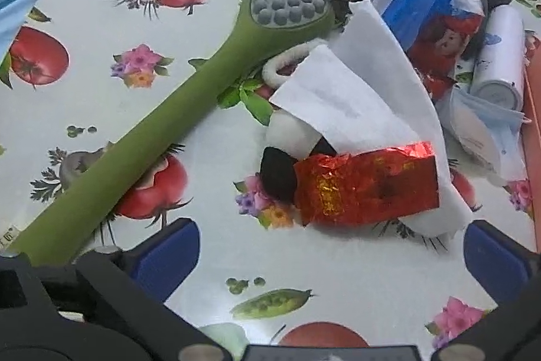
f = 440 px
**If this image were projected onto a thin screen and watched from behind the screen, would the long green massage brush located at (283, 11) appear to the right or left of the red foil tissue pack located at (371, 187)?**
Right

**Does nudging the long green massage brush located at (283, 11) on its right side, as the camera sees it, move it closer or farther, relative to the red foil tissue pack located at (371, 187)?**
Farther

**In top-left-origin pixel coordinates, is the y of the long green massage brush located at (283, 11) minus the y of the red foil tissue pack located at (371, 187) negative or positive?**
Negative

